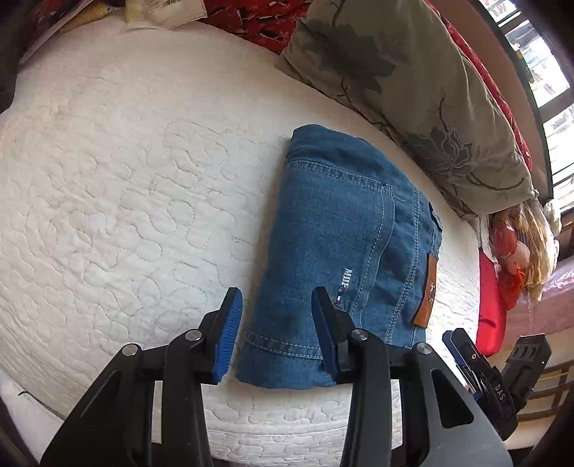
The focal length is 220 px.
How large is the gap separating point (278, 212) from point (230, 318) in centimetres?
9.0

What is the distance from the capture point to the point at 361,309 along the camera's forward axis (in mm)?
159

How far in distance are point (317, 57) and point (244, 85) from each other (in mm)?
145

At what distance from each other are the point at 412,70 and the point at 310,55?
0.534 ft

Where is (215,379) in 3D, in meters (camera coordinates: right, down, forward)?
(-0.021, 0.049, 0.061)

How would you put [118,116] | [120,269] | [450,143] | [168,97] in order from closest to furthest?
[120,269] → [118,116] → [168,97] → [450,143]

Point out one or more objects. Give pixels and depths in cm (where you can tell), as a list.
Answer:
- window (553,79)
- white quilted mattress (125,179): 14.1 cm
- beige flowered pillow (405,89): 25.2 cm

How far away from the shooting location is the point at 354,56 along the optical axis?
0.240 metres

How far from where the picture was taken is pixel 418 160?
0.378 m

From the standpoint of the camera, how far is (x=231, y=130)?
197 millimetres

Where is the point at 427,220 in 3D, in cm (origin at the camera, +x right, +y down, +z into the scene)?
(16.4, -1.6, 19.9)

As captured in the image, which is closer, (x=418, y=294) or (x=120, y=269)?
(x=120, y=269)

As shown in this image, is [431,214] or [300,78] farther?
[300,78]

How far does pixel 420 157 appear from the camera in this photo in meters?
0.369

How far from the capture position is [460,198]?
1.299ft

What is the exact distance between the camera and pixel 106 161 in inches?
5.34

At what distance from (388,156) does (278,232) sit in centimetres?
29.0

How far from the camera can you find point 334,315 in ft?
0.303
